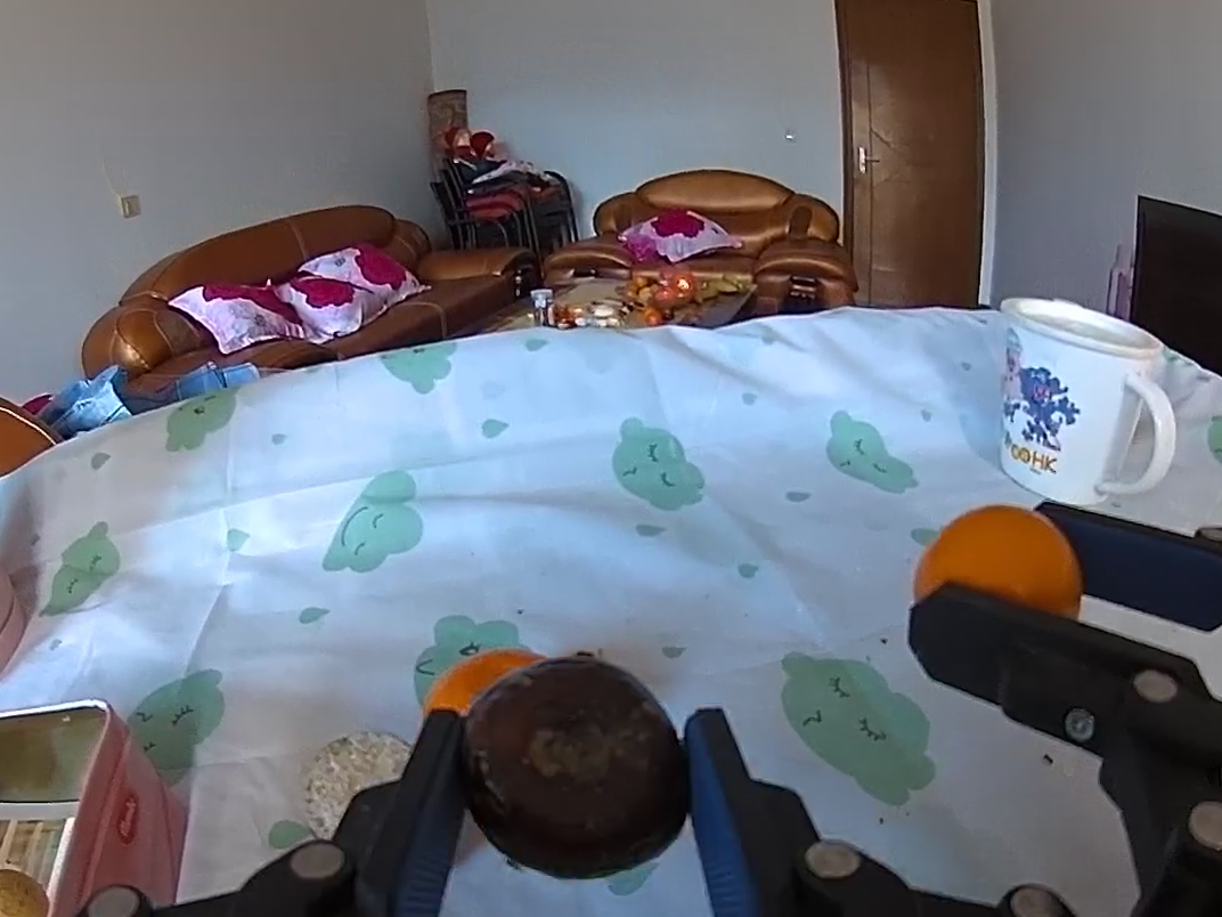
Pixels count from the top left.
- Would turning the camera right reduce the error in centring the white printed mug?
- yes
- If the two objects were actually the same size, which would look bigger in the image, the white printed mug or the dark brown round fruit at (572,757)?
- the dark brown round fruit
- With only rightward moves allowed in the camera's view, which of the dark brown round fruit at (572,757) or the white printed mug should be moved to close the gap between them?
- the dark brown round fruit
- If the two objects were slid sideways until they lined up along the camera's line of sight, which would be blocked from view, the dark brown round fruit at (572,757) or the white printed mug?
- the white printed mug
